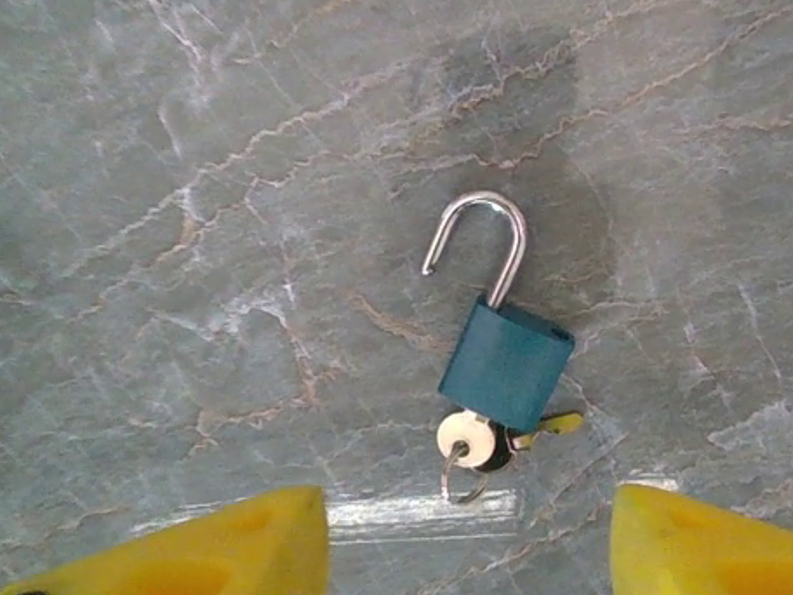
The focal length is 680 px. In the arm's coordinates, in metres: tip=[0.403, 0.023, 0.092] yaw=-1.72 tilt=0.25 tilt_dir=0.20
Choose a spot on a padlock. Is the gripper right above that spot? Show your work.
Padlock: pixel (508, 359)
Spot straight below the gripper: (494, 358)
Gap right in the picture ≈ 0.003 m
Gap up in the picture ≈ -0.001 m
Picture right, in the arm's axes = (cos(yaw), sin(yaw)) = (cos(-1.72), sin(-1.72)) = (-0.149, -0.989)
Picture up, in the arm's axes = (-sin(yaw), cos(yaw)) = (0.989, -0.149)
Move = gap right * picture right + gap up * picture up = 0.003 * (-0.149, -0.989) + (-0.001) * (0.989, -0.149) = (-0.001, -0.003) m
Goal = tip + move = (0.403, 0.023) + (-0.001, -0.003) = (0.402, 0.020) m
Length of the move = sqrt((-0.001)^2 + (-0.003)^2) = 0.003 m
Lined up (within 0.02 m)? 0.003 < 0.02, so yes
